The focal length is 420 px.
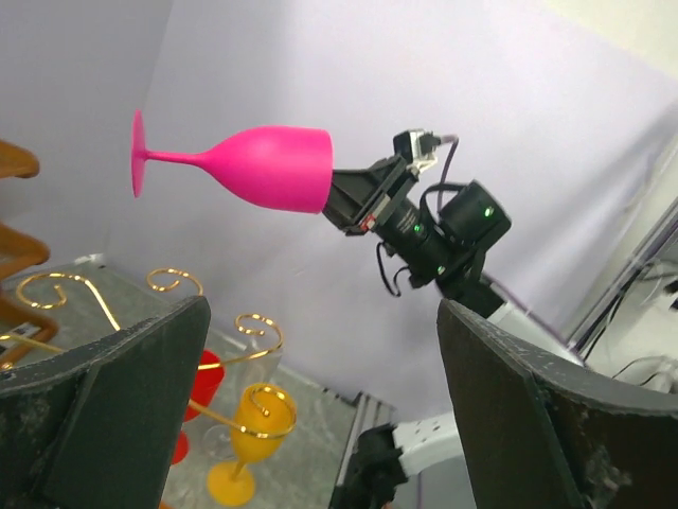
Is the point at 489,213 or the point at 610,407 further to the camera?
the point at 489,213

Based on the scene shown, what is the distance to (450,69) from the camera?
0.764 m

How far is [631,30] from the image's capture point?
71.2 centimetres

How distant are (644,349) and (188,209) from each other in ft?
3.187

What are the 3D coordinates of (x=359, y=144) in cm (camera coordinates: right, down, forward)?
(4.4, -22.4, 82.6)

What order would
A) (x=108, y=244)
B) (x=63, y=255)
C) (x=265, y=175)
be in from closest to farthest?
(x=265, y=175) → (x=63, y=255) → (x=108, y=244)

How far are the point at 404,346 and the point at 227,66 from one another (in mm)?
690

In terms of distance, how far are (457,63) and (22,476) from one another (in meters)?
0.841

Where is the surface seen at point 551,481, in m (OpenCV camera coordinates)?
(0.041, 0.043, 0.078)

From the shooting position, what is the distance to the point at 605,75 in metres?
0.730

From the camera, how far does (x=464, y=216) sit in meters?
0.472

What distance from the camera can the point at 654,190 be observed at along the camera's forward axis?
76.7cm

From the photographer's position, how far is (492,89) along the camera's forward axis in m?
0.761

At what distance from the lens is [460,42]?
0.749 m

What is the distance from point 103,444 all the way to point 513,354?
9.5cm

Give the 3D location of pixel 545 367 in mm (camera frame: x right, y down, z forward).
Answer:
(46, 24, 91)

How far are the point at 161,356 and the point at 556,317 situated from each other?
2.985ft

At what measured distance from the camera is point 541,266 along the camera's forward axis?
83.7 cm

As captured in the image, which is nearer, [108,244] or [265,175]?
[265,175]

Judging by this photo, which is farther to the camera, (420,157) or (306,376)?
(306,376)

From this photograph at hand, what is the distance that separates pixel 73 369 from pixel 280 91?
82.5 cm

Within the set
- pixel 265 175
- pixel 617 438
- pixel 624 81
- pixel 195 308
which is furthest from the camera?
pixel 624 81

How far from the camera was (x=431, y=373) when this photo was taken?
0.913 metres
